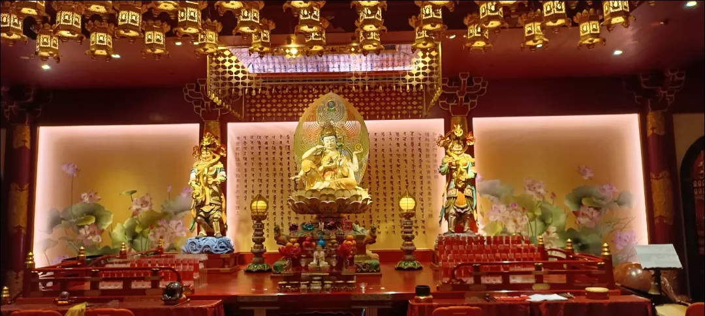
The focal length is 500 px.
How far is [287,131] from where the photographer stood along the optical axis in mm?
7867

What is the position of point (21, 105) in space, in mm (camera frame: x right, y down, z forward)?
(-5047, -797, 7676)

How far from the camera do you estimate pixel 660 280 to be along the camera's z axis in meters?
4.78

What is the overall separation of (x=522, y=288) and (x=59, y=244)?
683 centimetres

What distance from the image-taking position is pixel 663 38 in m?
5.97

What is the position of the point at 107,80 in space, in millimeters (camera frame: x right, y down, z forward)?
(-3611, -1144, 7406)

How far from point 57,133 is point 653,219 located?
9.11 metres

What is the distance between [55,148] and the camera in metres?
7.86

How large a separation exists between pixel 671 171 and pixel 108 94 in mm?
8541

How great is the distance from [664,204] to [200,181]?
6558mm

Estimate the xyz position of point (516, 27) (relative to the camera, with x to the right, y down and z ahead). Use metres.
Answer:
(1.83, -1.46, 5.62)

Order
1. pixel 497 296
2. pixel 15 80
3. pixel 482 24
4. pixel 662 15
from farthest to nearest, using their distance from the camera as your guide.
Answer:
pixel 15 80 → pixel 662 15 → pixel 497 296 → pixel 482 24

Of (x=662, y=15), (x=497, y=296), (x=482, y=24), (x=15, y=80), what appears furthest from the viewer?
(x=15, y=80)

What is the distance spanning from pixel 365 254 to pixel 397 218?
5.36ft

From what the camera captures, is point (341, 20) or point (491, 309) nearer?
point (491, 309)

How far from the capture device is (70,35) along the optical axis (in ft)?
12.1

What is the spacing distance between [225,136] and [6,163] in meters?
3.30

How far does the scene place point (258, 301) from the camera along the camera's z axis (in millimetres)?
4434

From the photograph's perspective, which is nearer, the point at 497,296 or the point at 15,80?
the point at 497,296

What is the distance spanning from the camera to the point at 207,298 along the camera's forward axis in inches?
174

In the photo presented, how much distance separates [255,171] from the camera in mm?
7742

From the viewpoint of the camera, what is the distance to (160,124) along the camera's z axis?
7824 millimetres

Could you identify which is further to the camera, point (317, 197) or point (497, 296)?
point (317, 197)
